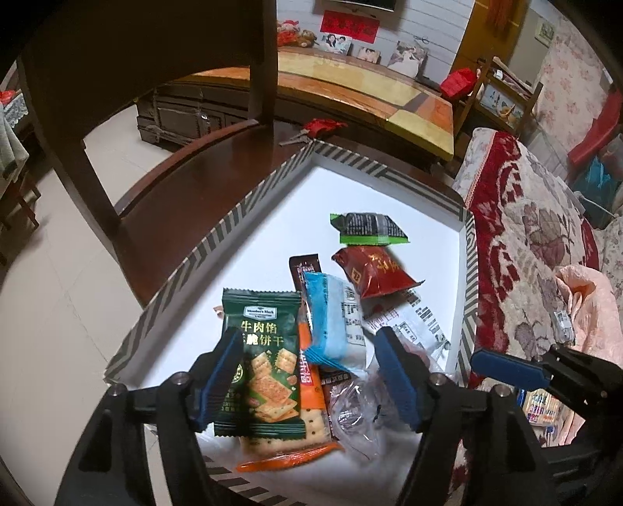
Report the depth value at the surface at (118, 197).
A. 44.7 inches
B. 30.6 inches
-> B
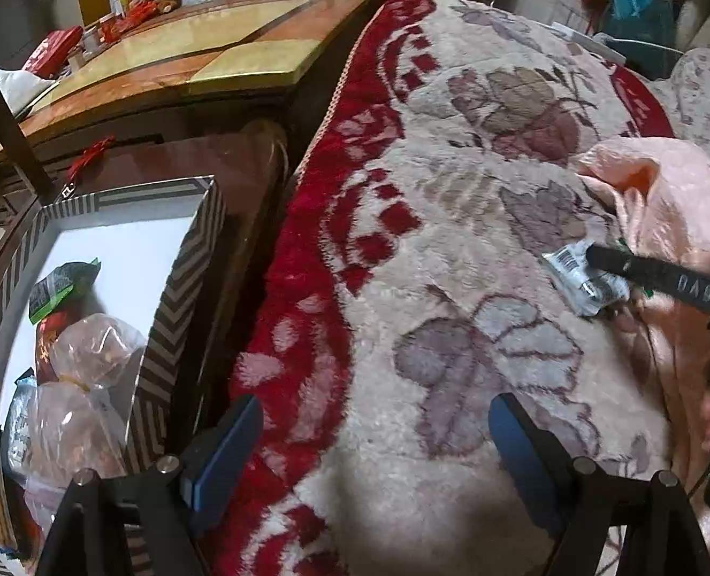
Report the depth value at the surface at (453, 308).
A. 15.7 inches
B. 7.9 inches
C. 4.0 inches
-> B
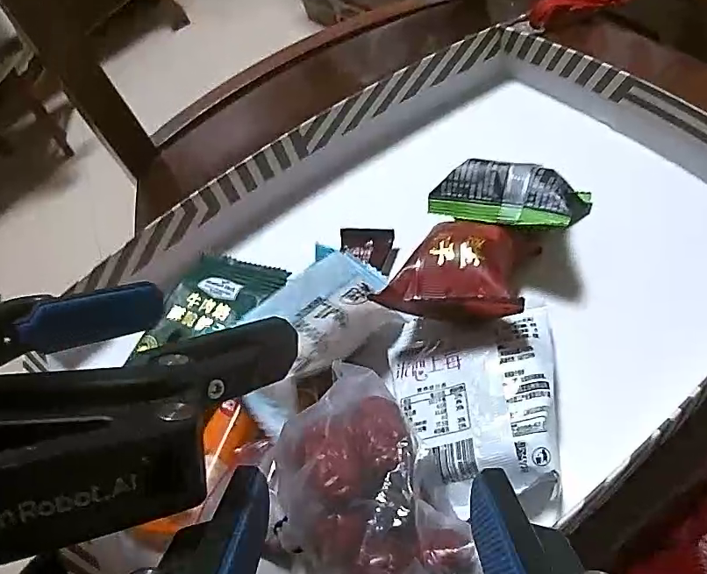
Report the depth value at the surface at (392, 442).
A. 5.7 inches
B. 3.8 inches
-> A
